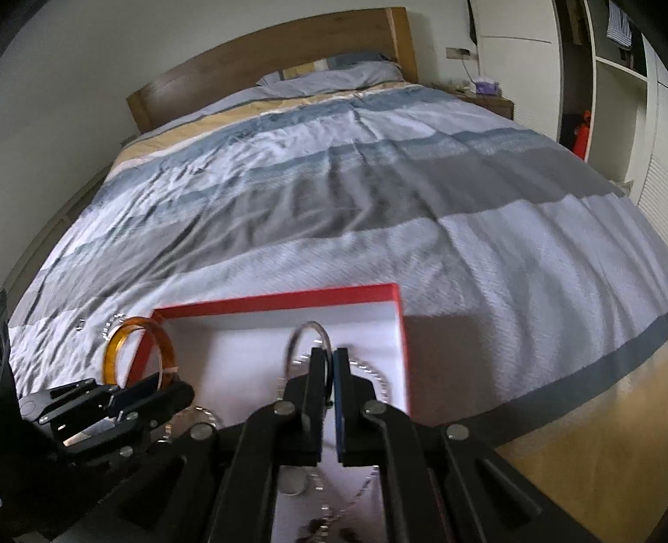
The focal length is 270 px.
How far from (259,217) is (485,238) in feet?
0.839

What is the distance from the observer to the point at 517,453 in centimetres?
9.6

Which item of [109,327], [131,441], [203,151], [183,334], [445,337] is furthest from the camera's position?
[203,151]

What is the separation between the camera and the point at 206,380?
0.582 feet

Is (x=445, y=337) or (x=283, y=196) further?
(x=283, y=196)

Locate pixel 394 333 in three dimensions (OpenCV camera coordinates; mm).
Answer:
(40, 41, 173)

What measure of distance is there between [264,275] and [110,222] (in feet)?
2.088

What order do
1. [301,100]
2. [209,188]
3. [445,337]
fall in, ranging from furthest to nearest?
[301,100]
[209,188]
[445,337]

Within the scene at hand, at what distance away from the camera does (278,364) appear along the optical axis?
0.579 ft

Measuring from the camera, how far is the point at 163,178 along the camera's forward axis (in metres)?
0.653

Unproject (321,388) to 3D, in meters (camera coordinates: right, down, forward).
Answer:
(-0.005, 0.043, 0.092)

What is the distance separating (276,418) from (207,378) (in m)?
0.138

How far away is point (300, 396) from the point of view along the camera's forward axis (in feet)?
0.295

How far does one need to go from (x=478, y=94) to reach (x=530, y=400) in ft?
5.579

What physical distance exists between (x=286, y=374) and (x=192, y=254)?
22.1 centimetres

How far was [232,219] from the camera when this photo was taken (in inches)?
13.27

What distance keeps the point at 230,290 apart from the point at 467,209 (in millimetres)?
250

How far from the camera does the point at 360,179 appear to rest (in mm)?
334

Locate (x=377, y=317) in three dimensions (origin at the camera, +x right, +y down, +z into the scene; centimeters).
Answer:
(2.9, 3.1, 17.7)

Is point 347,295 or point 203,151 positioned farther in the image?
point 203,151

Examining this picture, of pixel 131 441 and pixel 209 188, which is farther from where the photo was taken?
pixel 209 188

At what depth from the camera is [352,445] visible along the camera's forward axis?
0.065 metres

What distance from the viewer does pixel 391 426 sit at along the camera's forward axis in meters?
0.067
